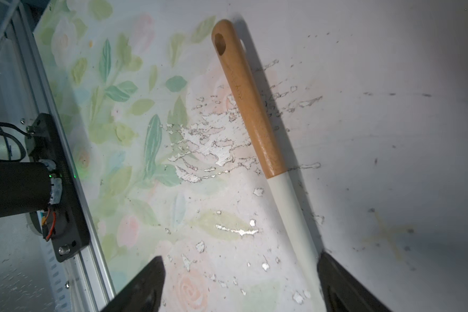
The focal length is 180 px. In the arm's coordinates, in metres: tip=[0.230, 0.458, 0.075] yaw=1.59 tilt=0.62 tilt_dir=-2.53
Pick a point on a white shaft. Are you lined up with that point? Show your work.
White shaft: pixel (280, 184)
Going straight down, the gripper lands at: (264, 227)
Gap right in the picture ≈ 0.016 m
Gap up in the picture ≈ 0.036 m
Picture right, in the arm's axes = (cos(yaw), sin(yaw)) = (cos(1.59), sin(1.59)) = (-0.019, 1.000)
Picture up, in the arm's axes = (-sin(yaw), cos(yaw)) = (-1.000, -0.019)
Move = gap right · picture right + gap up · picture up = 0.016 · (-0.019, 1.000) + 0.036 · (-1.000, -0.019) = (-0.036, 0.015) m
Goal = tip + move = (0.230, 0.458) + (-0.036, 0.015) = (0.194, 0.473) m
Distance to move = √((-0.036)² + 0.015²) = 0.039 m
Lined up (within 0.02 m)? 0.039 ≥ 0.02, so no
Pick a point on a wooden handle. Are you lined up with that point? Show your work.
Wooden handle: pixel (226, 40)
Going straight down, the gripper lands at: (264, 227)
Gap right in the picture ≈ -0.024 m
Gap up in the picture ≈ 0.139 m
Picture right, in the arm's axes = (cos(yaw), sin(yaw)) = (cos(1.59), sin(1.59)) = (-0.019, 1.000)
Picture up, in the arm's axes = (-sin(yaw), cos(yaw)) = (-1.000, -0.019)
Move = gap right · picture right + gap up · picture up = -0.024 · (-0.019, 1.000) + 0.139 · (-1.000, -0.019) = (-0.139, -0.027) m
Goal = tip + move = (0.230, 0.458) + (-0.139, -0.027) = (0.091, 0.431) m
Distance to move = √((-0.139)² + (-0.027)²) = 0.142 m
Lined up (within 0.02 m)? 0.142 ≥ 0.02, so no
